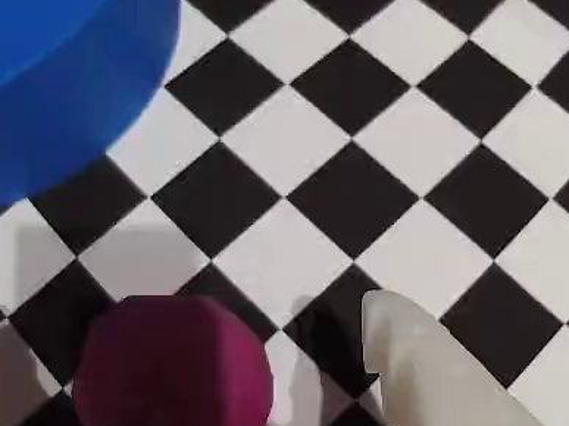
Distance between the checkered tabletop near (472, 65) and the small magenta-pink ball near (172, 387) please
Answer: 4.0 inches
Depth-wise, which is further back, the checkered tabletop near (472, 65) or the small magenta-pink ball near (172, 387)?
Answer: the checkered tabletop
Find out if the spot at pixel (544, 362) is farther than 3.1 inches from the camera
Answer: yes
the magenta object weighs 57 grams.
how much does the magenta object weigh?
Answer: the magenta object weighs 57 grams.
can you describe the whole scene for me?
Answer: a black and white checkered surface fills most of the view, with a rounded blue object at the top left and a chunky magenta object at the bottom left. a pale gripper finger reaches in from the lower right, and some soft shadows fall on the surface.
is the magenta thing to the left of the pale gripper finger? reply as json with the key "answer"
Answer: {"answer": "yes"}
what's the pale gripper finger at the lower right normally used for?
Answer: it's used for grasping and holding things.
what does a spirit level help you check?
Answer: it helps you check whether a surface is level or upright.
